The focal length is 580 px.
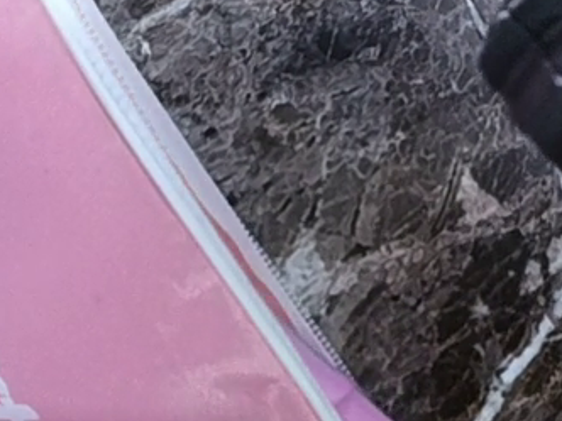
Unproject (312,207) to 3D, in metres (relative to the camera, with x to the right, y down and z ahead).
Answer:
(0.008, -0.001, 0.142)

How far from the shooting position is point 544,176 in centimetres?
16.0

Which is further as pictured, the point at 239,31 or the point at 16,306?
the point at 239,31

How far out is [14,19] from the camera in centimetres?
9.9

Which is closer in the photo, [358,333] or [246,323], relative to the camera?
[246,323]

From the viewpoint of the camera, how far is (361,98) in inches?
5.82

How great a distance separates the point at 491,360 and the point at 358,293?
45mm

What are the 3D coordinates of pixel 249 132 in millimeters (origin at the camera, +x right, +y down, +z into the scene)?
(-8, -19, 140)

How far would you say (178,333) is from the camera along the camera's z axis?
0.311 feet

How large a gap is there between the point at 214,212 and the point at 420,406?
73 mm

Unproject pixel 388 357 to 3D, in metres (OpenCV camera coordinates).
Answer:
(0.027, 0.038, 0.143)

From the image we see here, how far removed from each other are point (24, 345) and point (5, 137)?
0.038 metres

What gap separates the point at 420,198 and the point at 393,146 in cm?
1.6

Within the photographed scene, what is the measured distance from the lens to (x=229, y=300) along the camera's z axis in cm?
9.3

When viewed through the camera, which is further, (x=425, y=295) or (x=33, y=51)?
(x=425, y=295)

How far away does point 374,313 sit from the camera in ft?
0.470

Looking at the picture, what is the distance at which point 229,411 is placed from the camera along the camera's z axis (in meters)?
0.094

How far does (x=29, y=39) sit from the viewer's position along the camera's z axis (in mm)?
99

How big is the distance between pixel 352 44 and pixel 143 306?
90 millimetres

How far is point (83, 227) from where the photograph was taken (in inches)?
3.86

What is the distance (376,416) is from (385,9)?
0.348 ft
